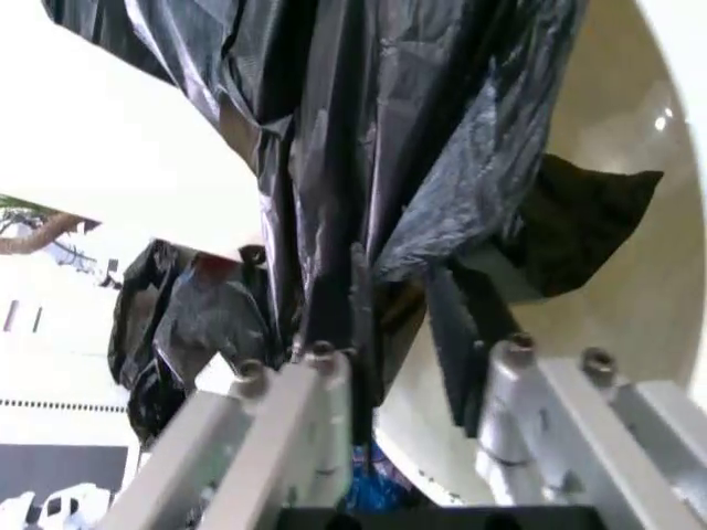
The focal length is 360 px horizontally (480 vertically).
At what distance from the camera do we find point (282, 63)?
0.145 metres

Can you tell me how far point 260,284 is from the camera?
0.807 metres

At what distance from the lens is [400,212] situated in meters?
0.117

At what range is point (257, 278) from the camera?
2.691 ft

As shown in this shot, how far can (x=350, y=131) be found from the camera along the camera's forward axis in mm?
125

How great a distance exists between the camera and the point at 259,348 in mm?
729

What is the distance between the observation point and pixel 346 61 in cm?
11.8
